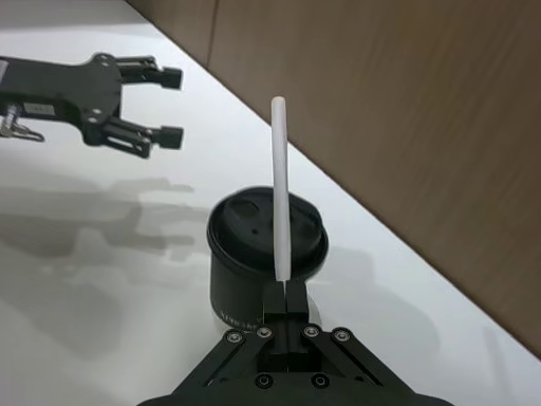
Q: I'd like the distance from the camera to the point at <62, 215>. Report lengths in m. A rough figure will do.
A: 0.37 meters.
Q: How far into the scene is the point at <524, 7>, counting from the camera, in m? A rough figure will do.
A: The camera is 0.32 meters from the point at <524, 7>.
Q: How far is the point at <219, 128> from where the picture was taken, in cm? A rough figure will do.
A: About 54 centimeters from the camera.
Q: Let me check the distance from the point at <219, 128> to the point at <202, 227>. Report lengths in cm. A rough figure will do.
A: ~19 centimeters
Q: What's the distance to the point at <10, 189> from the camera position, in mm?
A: Depth: 378 millimeters.
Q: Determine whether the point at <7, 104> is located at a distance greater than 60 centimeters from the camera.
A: No.
